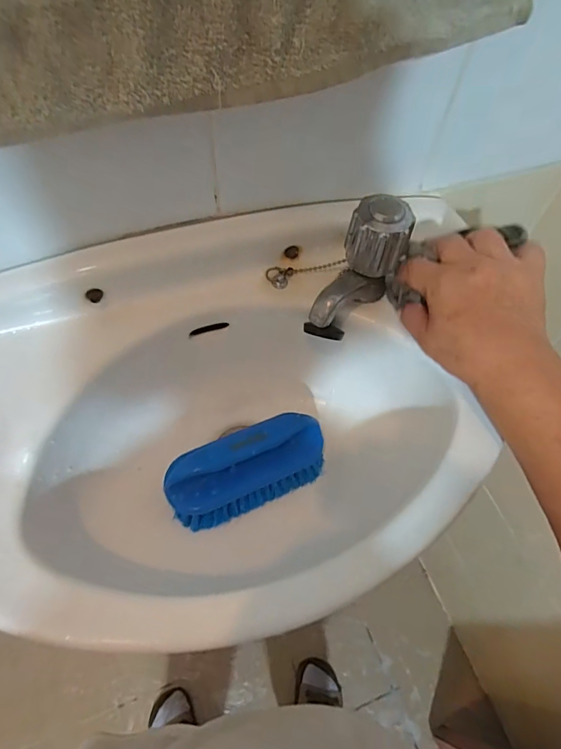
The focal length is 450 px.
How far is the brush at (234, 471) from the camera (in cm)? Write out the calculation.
Edge pixels: (168, 504), (322, 436)
Physical span parallel to the image plane: about 14.6 cm
Span in the image = sqrt((322 - 168)^2 + (504 - 436)^2) = 168 px
Distance = focal length * physical span / span in the image = 450 * 14.6 / 168 = 39.1 cm
